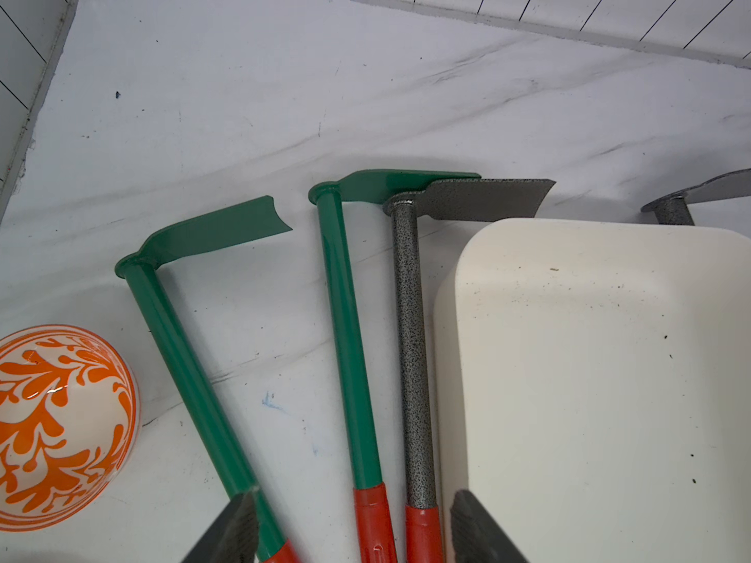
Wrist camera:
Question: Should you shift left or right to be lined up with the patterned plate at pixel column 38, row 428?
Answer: Left.

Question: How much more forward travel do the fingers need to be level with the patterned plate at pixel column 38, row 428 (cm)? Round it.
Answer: 12 cm.

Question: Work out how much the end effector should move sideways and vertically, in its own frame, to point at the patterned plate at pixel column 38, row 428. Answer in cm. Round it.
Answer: 21 cm to the left, 9 cm down.

